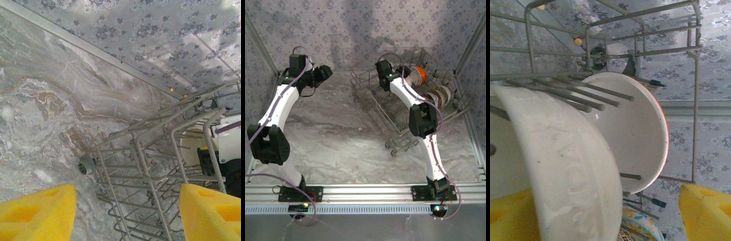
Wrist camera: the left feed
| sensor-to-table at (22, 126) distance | 30.5 cm |
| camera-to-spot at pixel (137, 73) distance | 53.9 cm |
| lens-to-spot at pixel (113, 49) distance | 46.5 cm |
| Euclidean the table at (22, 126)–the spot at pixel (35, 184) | 9.1 cm |
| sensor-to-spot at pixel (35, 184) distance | 30.2 cm |
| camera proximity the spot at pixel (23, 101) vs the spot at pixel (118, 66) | the spot at pixel (23, 101) |
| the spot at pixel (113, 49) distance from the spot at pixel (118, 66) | 4.3 cm |
